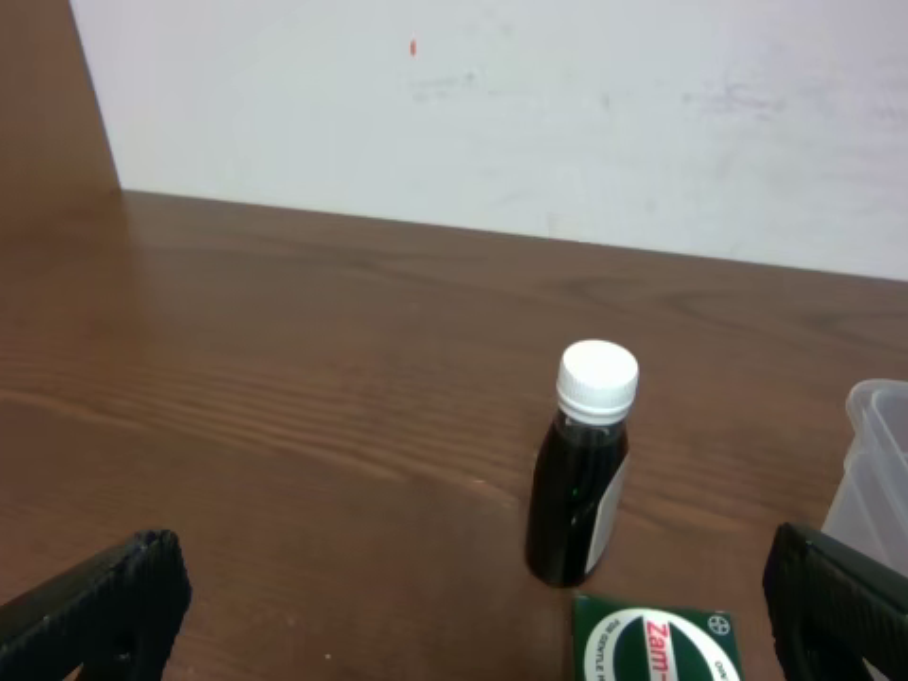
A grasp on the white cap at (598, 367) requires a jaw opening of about 1.1 in.
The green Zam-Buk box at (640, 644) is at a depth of 8.9 in.
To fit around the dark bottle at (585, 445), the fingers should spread 1.3 in.
